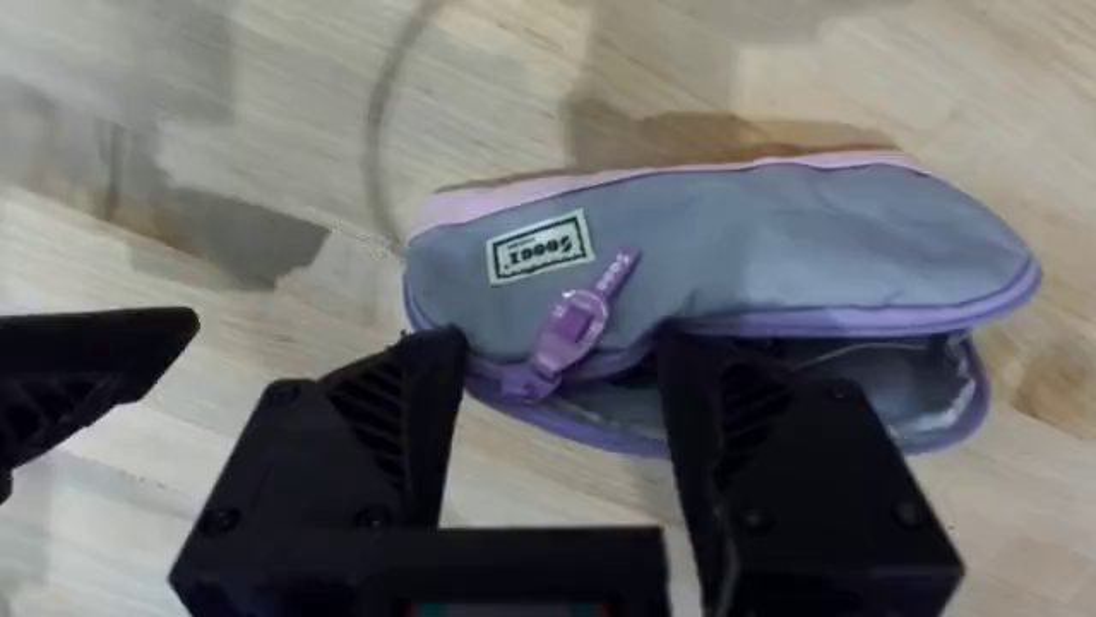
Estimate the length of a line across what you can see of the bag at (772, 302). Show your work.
Actual size ≈ 21.1 cm
Opposite edges: (406, 308), (1026, 299)
Apparent size = √((1026 − 406)² + (308 − 299)²) = 620 px
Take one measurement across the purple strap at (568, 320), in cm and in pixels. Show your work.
Actual size ≈ 2.0 cm
Opposite edges: (552, 308), (597, 343)
Apparent size = √((597 − 552)² + (343 − 308)²) = 57 px
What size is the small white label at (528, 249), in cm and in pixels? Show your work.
Actual size ≈ 3.9 cm
Opposite edges: (488, 260), (588, 235)
Apparent size = √((588 − 488)² + (260 − 235)²) = 103 px
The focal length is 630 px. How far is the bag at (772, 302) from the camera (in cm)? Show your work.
Distance from the camera = focal length × actual size / apparent size = 630 × 21.1 / 620 = 21.4 cm
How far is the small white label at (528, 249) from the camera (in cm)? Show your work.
Distance from the camera = focal length × actual size / apparent size = 630 × 3.9 / 103 = 23.9 cm
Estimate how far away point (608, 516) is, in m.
0.341
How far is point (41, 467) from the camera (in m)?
0.337
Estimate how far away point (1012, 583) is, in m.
0.354
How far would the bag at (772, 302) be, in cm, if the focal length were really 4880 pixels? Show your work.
Distance from the camera = focal length × actual size / apparent size = 4880 × 21.1 / 620 = 166.1 cm
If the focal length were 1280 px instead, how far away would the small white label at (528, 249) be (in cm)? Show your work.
Distance from the camera = focal length × actual size / apparent size = 1280 × 3.9 / 103 = 48.5 cm
